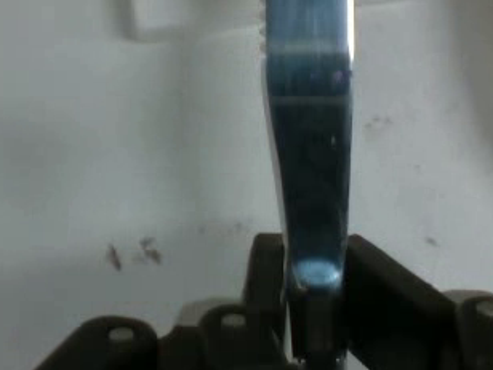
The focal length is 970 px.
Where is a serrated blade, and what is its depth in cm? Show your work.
Pixel: (308, 13)
Opposite edges: (264, 73), (351, 73)
Span in the image = 351 − 264 = 87 px
True span ≈ 1.3 cm
Depth = focal length × true span / span in the image = 970 × 1.3 / 87 = 14.5 cm
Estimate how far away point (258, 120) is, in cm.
23.9
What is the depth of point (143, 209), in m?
0.243
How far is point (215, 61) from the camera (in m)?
0.239
